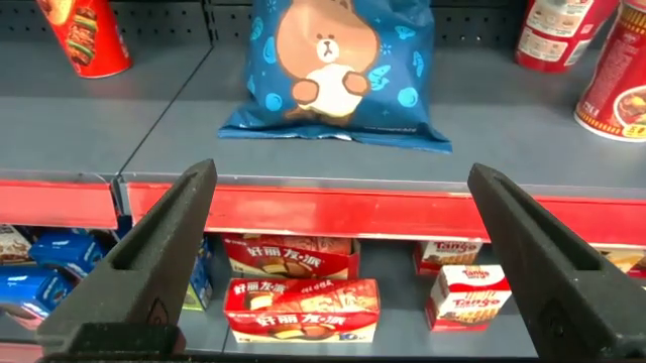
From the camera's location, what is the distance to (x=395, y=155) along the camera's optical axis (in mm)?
296

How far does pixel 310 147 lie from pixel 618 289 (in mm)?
252

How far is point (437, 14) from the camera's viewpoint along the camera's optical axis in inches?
17.75

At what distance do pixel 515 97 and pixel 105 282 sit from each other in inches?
16.27

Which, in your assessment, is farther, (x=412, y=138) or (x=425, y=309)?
(x=425, y=309)

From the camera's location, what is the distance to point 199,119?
33.8 centimetres

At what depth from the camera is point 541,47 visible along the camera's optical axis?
40.3cm

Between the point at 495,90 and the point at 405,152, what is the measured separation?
169 millimetres

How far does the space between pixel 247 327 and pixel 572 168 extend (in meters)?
0.474

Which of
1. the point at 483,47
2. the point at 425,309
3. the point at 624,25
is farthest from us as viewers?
the point at 425,309

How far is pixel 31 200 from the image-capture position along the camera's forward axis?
0.929 ft

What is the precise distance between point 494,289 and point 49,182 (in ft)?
1.824

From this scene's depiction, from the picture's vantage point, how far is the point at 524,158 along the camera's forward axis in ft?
0.954

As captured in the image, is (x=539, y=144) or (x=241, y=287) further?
(x=241, y=287)

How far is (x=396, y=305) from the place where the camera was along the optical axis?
23.34 inches

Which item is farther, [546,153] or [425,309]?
[425,309]

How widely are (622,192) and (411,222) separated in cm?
16.4

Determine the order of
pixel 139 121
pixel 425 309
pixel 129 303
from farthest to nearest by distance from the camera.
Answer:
pixel 425 309
pixel 139 121
pixel 129 303

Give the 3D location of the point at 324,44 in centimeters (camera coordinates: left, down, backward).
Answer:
(0.0, -10.4, -26.1)

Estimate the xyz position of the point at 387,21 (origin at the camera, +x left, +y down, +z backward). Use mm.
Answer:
(-52, -129, -276)

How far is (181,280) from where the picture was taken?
0.090 m

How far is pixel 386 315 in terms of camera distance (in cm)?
58.2

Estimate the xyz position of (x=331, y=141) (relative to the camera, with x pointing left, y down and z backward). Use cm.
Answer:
(-0.7, -3.3, -31.1)
